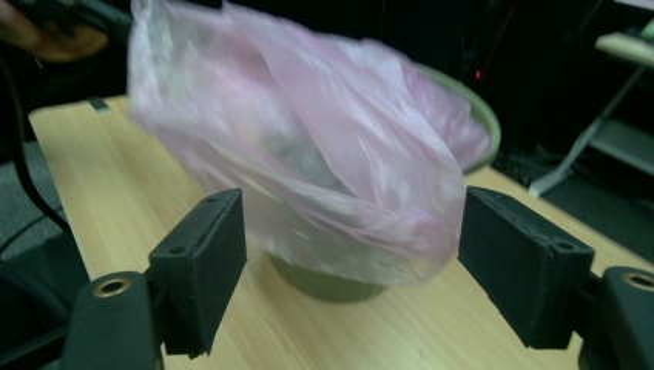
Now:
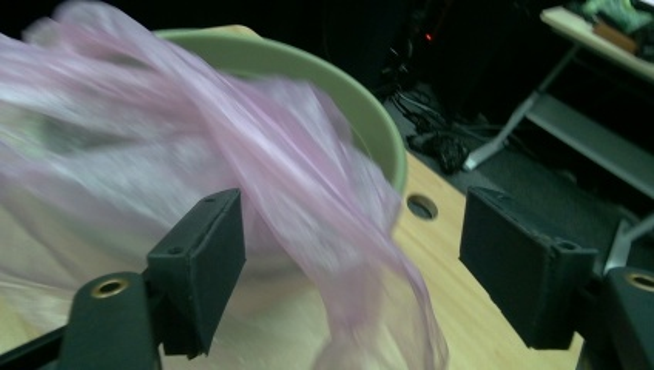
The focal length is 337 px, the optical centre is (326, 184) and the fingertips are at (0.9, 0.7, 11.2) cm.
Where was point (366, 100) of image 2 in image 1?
[446, 84]
